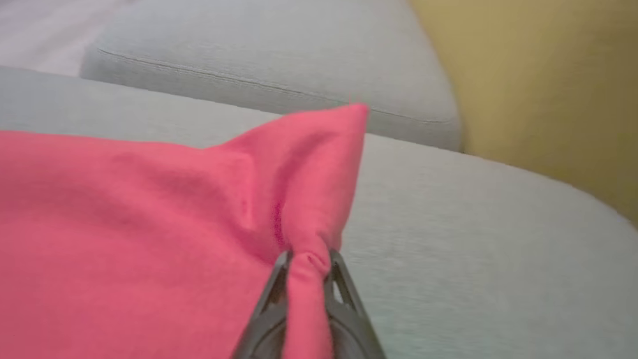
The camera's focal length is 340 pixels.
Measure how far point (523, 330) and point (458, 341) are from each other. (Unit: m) 0.045 m
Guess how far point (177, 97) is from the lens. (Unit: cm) 31.8 cm
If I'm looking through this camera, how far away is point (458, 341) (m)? 0.167 m
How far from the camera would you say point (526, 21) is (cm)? 47.8 cm
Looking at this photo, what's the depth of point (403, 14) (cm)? 80.5 cm
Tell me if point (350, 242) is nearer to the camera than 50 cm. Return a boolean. true
